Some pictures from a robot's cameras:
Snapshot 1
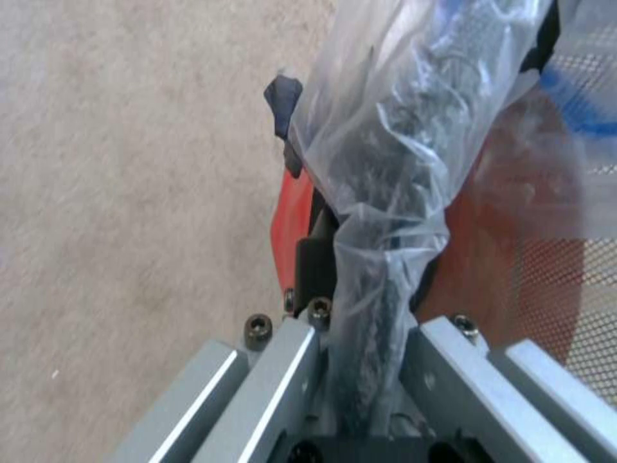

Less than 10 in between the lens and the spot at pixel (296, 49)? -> No.
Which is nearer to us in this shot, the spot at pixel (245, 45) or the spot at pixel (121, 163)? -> The spot at pixel (121, 163).
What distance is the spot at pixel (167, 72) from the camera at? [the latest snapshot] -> 15.9 in.
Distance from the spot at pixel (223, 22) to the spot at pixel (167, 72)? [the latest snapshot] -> 4.0 in.
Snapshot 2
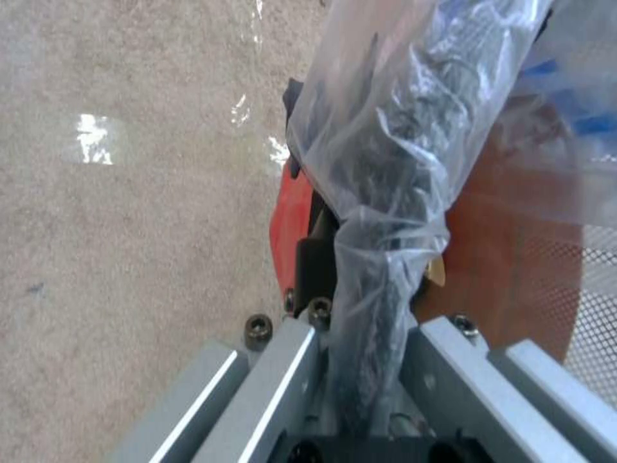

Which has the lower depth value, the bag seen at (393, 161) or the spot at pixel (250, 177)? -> The bag seen at (393, 161).
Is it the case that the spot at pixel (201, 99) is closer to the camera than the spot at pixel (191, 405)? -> No.
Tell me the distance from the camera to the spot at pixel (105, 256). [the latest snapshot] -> 14.1 in.
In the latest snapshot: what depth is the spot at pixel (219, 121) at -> 16.3 in.
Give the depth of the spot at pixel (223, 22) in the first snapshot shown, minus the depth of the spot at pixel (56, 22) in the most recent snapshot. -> 3.7 in.
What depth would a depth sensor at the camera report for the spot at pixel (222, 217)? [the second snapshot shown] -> 16.1 in.
